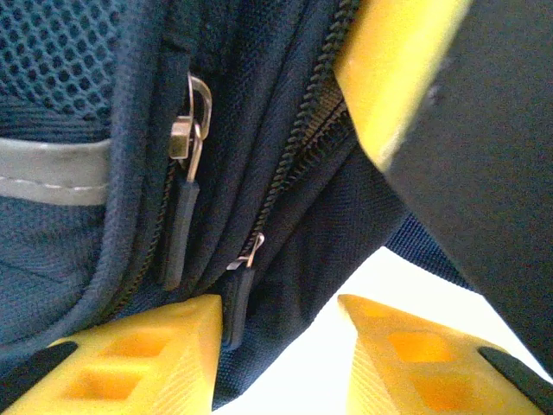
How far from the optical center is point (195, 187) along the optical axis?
69mm

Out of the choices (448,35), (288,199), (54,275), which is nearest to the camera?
(448,35)

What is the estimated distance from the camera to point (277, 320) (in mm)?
99

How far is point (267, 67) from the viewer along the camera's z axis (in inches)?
2.43

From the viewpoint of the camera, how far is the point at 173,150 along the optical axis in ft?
0.201

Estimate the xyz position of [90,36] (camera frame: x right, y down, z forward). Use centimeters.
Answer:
(-2.6, -2.4, 4.6)

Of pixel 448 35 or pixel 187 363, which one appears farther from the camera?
pixel 187 363

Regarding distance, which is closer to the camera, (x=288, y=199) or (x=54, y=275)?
(x=54, y=275)

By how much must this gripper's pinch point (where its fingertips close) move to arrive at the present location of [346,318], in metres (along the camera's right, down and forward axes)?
(0.016, -0.003, -0.015)

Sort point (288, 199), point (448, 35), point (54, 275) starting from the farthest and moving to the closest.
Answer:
point (288, 199), point (54, 275), point (448, 35)

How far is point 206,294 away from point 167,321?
0.052 feet

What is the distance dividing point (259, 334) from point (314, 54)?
7.8 cm

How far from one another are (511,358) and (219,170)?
0.219 feet

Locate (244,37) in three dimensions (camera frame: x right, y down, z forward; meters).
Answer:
(-0.005, -0.031, 0.061)

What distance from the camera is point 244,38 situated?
61mm

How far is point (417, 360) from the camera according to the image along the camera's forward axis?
0.230ft

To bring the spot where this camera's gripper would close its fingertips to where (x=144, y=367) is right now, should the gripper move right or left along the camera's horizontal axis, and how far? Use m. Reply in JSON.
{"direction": "left", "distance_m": 0.024}

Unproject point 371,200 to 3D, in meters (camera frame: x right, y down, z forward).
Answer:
(0.025, -0.002, 0.087)

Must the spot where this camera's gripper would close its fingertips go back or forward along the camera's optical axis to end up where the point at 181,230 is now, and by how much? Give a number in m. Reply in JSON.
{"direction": "back", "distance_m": 0.024}

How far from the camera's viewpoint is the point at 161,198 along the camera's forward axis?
0.065 metres

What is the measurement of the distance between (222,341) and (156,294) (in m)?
0.026

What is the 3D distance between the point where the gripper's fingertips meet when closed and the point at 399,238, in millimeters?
46

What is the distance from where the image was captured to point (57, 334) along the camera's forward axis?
0.221 ft

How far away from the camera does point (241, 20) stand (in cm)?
6.1

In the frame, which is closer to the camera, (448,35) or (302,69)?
(448,35)

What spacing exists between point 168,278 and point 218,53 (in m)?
0.048
